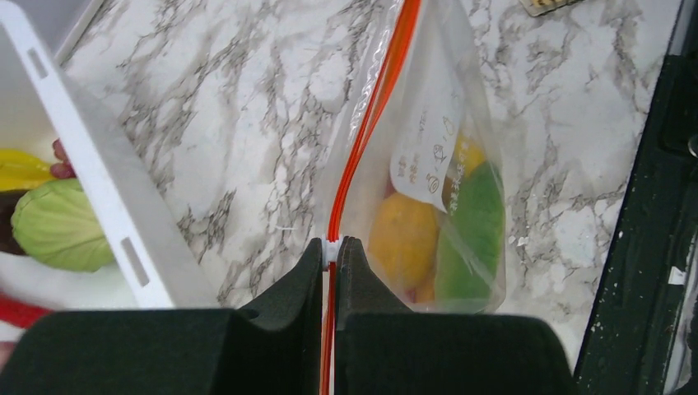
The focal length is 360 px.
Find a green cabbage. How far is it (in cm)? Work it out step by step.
Location: (57, 230)
Edges: (37, 188), (75, 271)
Span in pixels = sqrt((75 - 37)^2 + (271 - 188)^2) = 91 px
Real span: about 8.4 cm
Distance from the camera = focal length * real span / span in pixels = 360 * 8.4 / 91 = 33.2 cm
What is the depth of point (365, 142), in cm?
16.0
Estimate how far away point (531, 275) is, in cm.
33.6
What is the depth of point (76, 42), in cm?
50.4
